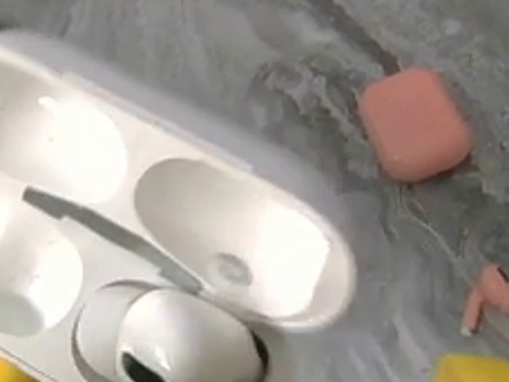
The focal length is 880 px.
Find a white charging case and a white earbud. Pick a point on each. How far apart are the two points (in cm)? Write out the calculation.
White charging case: pixel (199, 199), depth ≈ 10.9 cm
White earbud: pixel (184, 360), depth ≈ 10.3 cm
Offset in the image plane ≈ 1.8 cm
Depth offset = 10.9 - 10.3 = 0.6 cm
Straight-line distance = √(offset in the image plane² + depth offset²) = √(1.8² + 0.6²) = 1.9 cm
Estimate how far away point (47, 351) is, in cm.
11.1
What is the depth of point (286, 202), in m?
0.101
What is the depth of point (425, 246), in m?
0.404
